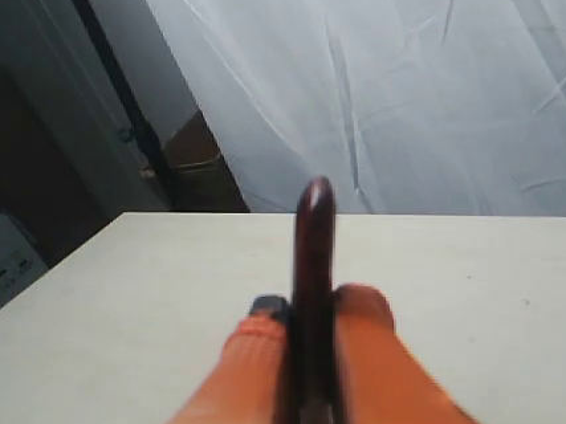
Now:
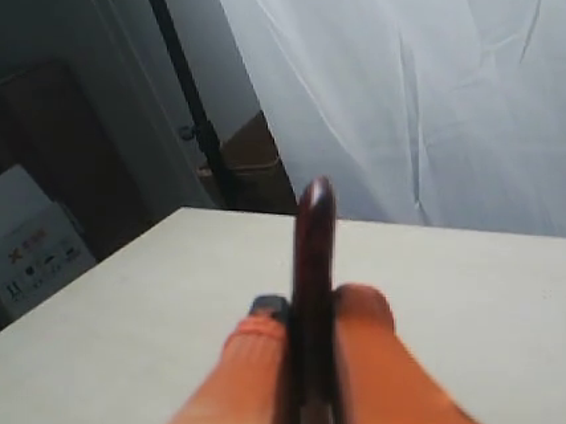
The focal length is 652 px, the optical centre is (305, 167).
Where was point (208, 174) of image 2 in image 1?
[152, 175]
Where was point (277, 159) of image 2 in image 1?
[219, 155]
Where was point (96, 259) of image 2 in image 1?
[52, 268]
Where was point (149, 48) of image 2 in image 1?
[87, 50]
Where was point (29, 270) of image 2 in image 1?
out of view
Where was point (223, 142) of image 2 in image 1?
[164, 141]
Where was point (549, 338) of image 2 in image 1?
[474, 313]
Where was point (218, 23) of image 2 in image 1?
[146, 21]
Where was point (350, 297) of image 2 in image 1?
on the gripper
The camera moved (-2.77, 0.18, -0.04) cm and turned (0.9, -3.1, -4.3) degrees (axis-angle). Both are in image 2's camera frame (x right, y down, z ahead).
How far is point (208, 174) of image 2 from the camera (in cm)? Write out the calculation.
Same point in image 1: (152, 175)
Lens distortion: small
Corrected for the turn = (152, 175) rotated by (-0.9, 3.1, 4.3) degrees = (188, 175)
Disparity in x = 188 - 208 = -20 px
Pixels from centre = 188 - 305 = -117 px
Depth = (focal length × move right - pixels from centre × move ahead) / disparity = (652 × (-2.77) - (-117) × (-0.04)) / (-20) = (-1806.04 - 4.68) / (-20) = -1810.72 / (-20) = 90.5 cm
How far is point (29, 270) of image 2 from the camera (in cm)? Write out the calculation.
Same point in image 1: out of view, so can't triangulate
Estimated depth ≈ 143.6 cm
